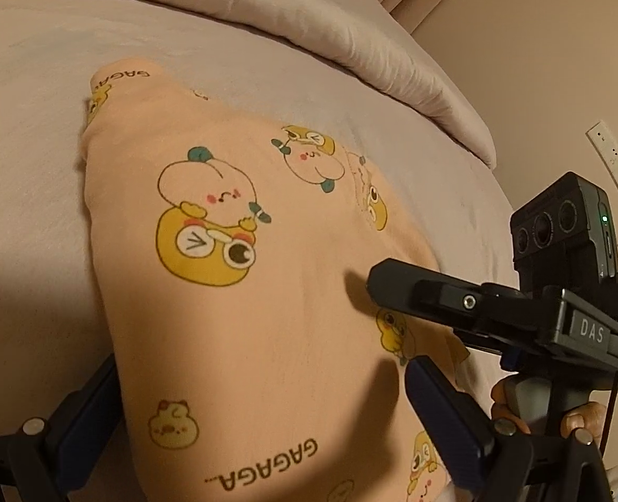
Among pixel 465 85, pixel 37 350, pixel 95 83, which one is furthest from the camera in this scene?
pixel 465 85

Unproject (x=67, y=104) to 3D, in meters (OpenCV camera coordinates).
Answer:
(-0.123, -0.079, 0.120)

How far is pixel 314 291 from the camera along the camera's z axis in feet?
0.378

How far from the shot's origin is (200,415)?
0.234ft

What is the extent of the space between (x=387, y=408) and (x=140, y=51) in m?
0.260

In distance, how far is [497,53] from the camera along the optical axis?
94.8 cm

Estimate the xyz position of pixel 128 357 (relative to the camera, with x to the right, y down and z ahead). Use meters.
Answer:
(-0.048, 0.028, 0.073)

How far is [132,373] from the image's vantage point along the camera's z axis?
0.071 m

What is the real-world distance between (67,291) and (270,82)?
0.234 meters

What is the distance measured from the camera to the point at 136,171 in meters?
0.090

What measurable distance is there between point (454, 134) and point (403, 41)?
0.220 meters

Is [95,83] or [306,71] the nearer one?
[95,83]

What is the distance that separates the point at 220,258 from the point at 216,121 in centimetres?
6.5

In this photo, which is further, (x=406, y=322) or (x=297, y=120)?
(x=297, y=120)

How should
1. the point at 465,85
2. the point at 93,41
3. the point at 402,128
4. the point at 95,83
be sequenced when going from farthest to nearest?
the point at 465,85 > the point at 402,128 > the point at 93,41 > the point at 95,83

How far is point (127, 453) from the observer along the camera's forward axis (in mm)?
76

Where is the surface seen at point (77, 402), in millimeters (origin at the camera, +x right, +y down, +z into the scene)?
(-62, 41, 64)

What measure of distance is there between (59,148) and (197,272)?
0.327 feet

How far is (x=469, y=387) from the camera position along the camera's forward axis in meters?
0.207

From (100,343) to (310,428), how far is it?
7.5cm

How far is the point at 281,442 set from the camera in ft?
0.266

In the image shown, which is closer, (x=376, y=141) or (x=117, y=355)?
(x=117, y=355)

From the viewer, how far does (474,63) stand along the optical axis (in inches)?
40.51
